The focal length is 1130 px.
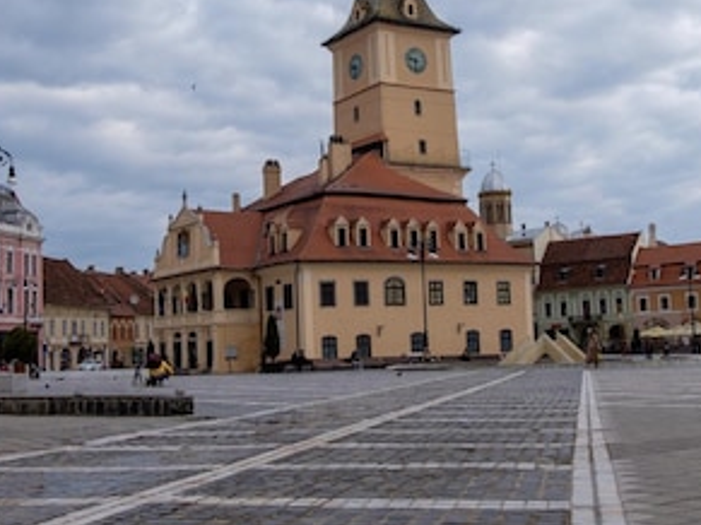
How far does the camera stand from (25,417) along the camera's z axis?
77.7 ft

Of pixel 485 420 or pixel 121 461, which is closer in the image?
pixel 121 461

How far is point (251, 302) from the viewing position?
69756mm

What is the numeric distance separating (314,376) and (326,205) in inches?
687

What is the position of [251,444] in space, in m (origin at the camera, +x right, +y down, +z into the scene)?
(-1.38, 2.55, 16.01)

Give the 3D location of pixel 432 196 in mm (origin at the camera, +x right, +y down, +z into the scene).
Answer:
(5228, -4229, 71666)

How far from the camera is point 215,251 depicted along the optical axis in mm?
68783

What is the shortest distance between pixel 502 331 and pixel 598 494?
6205 centimetres

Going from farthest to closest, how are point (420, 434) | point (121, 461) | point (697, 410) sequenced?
point (697, 410), point (420, 434), point (121, 461)

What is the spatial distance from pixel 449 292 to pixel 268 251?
11.3 meters

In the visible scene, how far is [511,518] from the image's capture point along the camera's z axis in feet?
28.1

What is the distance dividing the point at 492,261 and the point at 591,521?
63.0 m

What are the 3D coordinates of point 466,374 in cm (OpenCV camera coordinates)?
(488, 471, 4770)

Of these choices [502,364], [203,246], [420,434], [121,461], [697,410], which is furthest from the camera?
[203,246]

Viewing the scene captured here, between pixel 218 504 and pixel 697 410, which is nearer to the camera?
pixel 218 504

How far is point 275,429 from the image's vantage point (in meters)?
18.7

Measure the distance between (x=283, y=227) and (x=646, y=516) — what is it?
59.4 metres

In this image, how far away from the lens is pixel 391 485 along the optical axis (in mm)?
10788

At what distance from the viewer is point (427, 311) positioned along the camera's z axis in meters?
67.8

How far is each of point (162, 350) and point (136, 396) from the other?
52.7 metres

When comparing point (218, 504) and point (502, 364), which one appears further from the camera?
point (502, 364)

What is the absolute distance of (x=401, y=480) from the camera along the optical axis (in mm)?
11130

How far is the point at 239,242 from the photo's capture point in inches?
2775
